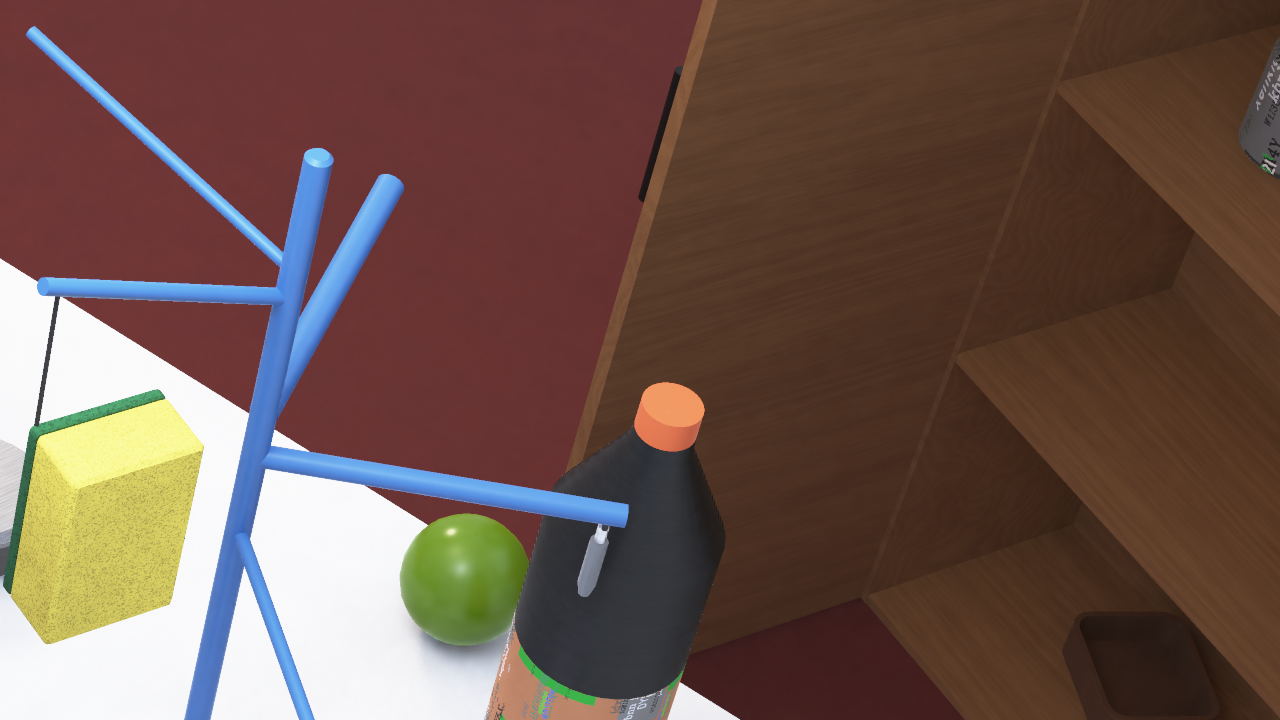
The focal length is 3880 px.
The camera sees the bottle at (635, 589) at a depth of 1.8 m.
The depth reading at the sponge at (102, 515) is 1.7 m.
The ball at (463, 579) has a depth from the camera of 2.1 m.
